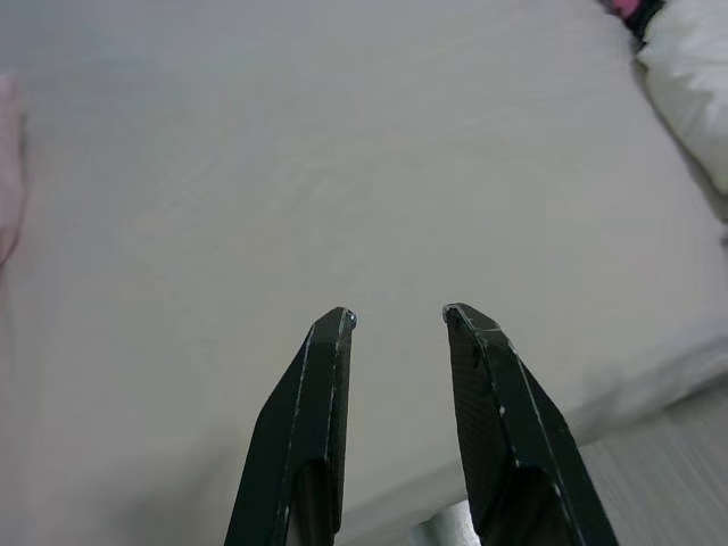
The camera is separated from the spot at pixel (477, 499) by 0.080 m.
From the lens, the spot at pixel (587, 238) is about 0.405 m away.
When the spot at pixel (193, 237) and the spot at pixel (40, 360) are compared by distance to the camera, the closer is the spot at pixel (40, 360).
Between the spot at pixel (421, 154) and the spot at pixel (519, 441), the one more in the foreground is the spot at pixel (519, 441).
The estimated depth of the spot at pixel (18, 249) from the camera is 0.425 m.
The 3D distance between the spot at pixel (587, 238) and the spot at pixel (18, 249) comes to 0.508 m.
